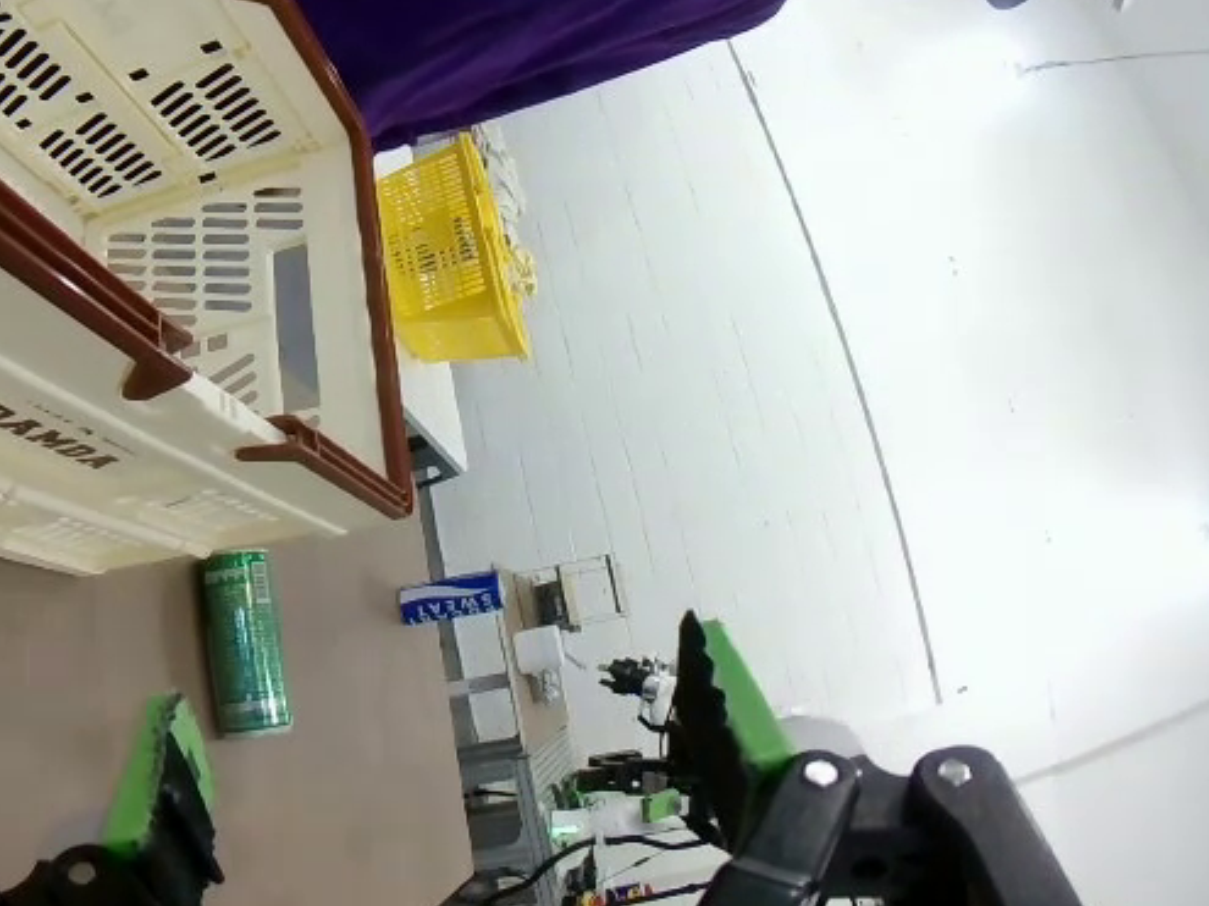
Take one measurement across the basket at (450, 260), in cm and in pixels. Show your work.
Actual size ≈ 35.2 cm
Edges: (436, 152), (467, 357)
Size in the image = √((467 − 436)² + (357 − 152)²) = 207 px
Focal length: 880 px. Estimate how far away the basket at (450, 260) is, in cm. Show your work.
Depth = focal length × actual size / size in the image = 880 × 35.2 / 207 = 149.6 cm
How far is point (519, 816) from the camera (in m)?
2.629
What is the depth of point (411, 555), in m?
1.145
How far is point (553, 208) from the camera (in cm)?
464.9
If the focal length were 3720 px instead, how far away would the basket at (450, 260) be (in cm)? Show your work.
Depth = focal length × actual size / size in the image = 3720 × 35.2 / 207 = 632.6 cm
